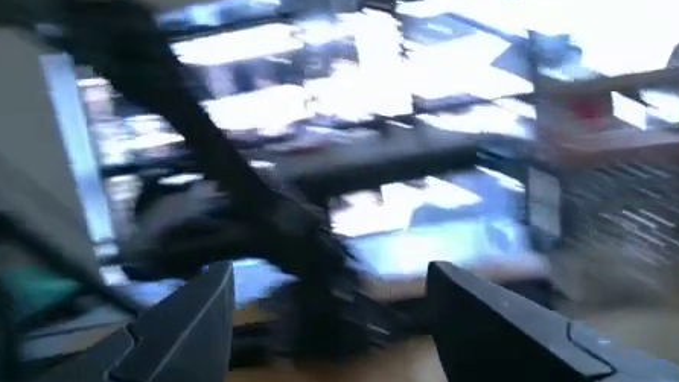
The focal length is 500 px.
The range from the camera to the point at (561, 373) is 2.6 inches.
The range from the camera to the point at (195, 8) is 116.4 inches.
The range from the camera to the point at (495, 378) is 3.2 inches.
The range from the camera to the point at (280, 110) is 124.1 inches.
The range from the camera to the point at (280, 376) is 20.5 inches.
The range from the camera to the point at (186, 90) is 16.0 inches.
